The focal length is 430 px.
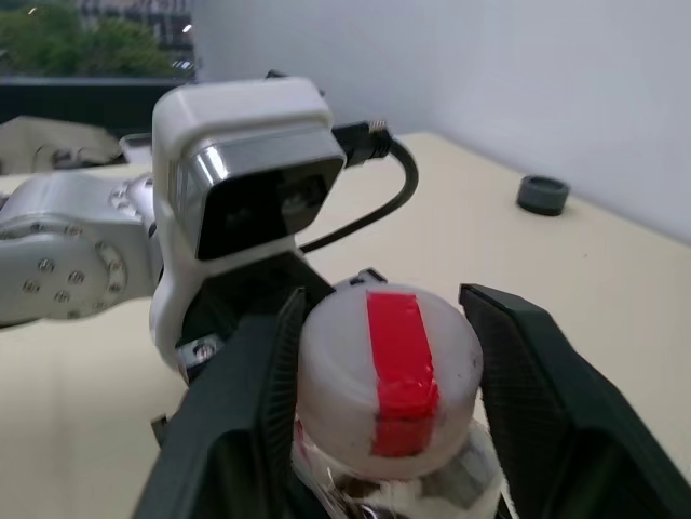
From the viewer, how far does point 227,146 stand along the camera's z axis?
0.374 ft

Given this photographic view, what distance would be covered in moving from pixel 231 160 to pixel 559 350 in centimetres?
8.8

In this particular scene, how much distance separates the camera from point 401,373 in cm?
7.8

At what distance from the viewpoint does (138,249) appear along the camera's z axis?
20.0 centimetres

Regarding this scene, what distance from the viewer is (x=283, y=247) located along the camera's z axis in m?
0.17

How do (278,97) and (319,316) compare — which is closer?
(319,316)

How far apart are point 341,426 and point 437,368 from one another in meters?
0.02

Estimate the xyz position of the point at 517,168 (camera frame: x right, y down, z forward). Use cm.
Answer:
(30.6, -15.9, 72.9)

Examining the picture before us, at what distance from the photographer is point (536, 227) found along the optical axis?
54.4 centimetres

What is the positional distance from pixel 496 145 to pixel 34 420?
0.75 meters

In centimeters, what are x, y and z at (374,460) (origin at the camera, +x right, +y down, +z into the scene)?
(0.6, 3.7, 7.9)

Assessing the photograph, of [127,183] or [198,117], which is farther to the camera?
[127,183]

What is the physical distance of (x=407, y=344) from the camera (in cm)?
8.3

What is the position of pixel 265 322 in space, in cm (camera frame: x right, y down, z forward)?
(-1.4, 1.2, 7.9)

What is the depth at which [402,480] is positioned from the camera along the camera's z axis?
8.3 cm

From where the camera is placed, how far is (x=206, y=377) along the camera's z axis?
67 millimetres

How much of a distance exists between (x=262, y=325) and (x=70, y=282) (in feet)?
0.51

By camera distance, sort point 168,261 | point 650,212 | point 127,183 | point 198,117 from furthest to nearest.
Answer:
point 650,212, point 127,183, point 168,261, point 198,117

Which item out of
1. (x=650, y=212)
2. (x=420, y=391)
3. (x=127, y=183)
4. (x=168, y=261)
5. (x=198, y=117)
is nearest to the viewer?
(x=420, y=391)

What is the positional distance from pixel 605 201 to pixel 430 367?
65.8 centimetres

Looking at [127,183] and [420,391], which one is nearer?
[420,391]

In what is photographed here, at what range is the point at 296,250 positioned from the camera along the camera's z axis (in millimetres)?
177

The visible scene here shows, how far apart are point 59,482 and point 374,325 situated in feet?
0.80
